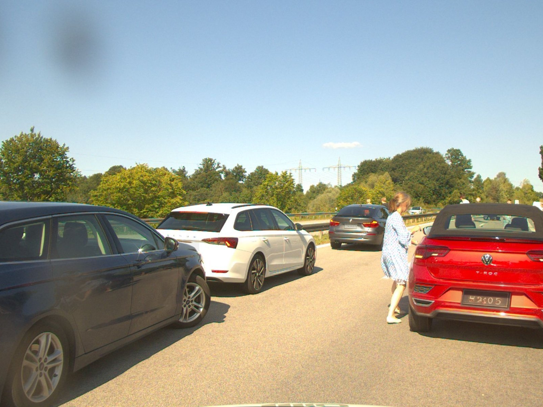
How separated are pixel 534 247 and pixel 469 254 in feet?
2.08

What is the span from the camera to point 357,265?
1368 cm

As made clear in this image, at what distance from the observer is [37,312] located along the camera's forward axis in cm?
381

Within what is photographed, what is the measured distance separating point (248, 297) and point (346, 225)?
9.35 meters

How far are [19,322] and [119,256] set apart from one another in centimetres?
147

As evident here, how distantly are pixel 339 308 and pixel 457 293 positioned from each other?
231cm

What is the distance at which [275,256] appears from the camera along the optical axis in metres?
9.80

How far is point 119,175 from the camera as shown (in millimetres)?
48546

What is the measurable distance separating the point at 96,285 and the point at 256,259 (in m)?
4.70

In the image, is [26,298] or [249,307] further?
[249,307]

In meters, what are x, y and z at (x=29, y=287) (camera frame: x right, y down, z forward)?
(-1.68, 0.56, 3.82)

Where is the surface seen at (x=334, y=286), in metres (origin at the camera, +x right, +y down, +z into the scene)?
(1.15, 1.45, 10.06)

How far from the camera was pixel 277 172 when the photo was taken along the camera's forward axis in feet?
249

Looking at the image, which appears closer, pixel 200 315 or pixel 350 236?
pixel 200 315

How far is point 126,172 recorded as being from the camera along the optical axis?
4768cm

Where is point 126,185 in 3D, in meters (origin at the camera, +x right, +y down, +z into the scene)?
(-12.28, -1.49, 46.49)

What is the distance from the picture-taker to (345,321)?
23.3ft

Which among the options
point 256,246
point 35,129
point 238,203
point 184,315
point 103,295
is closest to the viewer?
point 103,295

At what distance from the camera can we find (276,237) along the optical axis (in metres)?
9.96

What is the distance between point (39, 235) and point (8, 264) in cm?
189

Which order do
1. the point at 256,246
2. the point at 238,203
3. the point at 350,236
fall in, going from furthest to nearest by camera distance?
the point at 350,236 > the point at 238,203 > the point at 256,246

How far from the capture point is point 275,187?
75625 millimetres

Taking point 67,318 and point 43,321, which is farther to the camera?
point 67,318
